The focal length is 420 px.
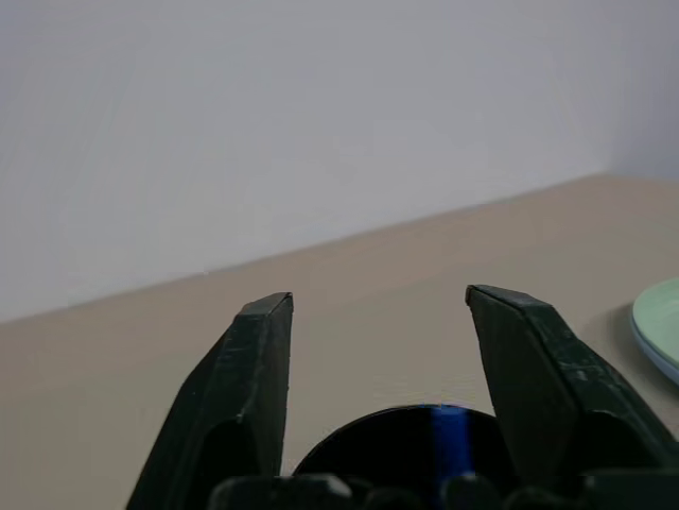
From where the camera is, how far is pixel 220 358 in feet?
0.222

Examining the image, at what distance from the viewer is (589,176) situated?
0.825m

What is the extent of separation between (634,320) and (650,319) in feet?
0.103

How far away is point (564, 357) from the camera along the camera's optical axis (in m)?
0.066

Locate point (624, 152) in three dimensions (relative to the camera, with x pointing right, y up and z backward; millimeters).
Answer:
(581, 212, -841)

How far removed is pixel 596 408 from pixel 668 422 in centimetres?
26.2

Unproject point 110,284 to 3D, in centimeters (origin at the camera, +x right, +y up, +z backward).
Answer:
(-31.4, -3.8, -57.1)

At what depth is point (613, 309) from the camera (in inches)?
14.46

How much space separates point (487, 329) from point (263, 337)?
0.051 m

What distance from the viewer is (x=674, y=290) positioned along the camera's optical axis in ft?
1.180

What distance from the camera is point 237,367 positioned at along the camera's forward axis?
66 mm

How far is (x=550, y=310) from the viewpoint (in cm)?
7.7

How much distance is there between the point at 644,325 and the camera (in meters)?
0.319

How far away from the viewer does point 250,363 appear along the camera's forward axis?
0.217ft

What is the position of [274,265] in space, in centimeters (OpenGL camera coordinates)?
(-9.1, -1.2, -58.6)

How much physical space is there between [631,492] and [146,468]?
6.3 cm
